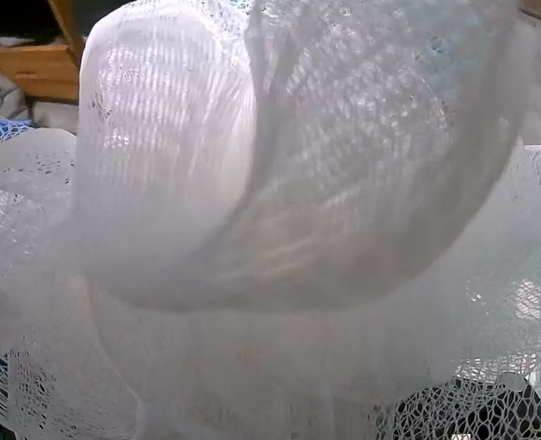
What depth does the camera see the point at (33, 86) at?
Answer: 0.824 m or so.
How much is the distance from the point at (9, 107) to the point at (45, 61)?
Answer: It's about 0.193 m.
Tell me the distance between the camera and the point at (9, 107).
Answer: 0.799 m from the camera.
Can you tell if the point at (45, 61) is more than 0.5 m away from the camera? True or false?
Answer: true
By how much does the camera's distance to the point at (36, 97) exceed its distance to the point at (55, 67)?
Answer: The point at (36, 97) sits 0.145 m further back.
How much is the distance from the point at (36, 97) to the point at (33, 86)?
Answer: Best guess: 0.077 m.
